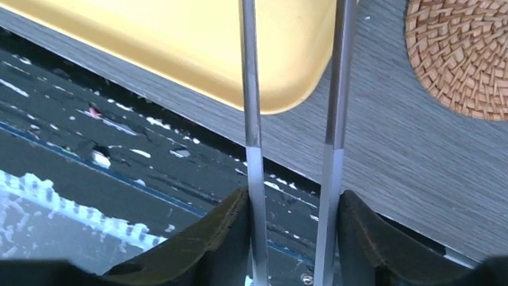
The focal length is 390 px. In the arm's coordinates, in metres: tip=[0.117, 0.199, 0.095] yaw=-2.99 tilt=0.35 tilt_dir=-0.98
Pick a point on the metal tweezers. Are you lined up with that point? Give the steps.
Metal tweezers: pixel (328, 222)
Spot straight below the gripper: (318, 100)
Error right in the picture ≈ 0.014 m
Error up in the picture ≈ -0.002 m
Picture right, in the arm's axes = (cos(yaw), sin(yaw)) = (cos(-2.99), sin(-2.99)) = (-0.989, -0.151)
Picture up, in the arm's axes = (-sin(yaw), cos(yaw)) = (0.151, -0.989)
Move = error right × picture right + error up × picture up = 0.014 × (-0.989, -0.151) + (-0.002) × (0.151, -0.989) = (-0.014, 0.000) m
Goal = tip + move = (0.117, 0.199) + (-0.014, 0.000) = (0.103, 0.199) m
Length of the move = √((-0.014)² + 0.000²) = 0.014 m
Lined up (within 0.02 m)? 0.014 < 0.02, so yes
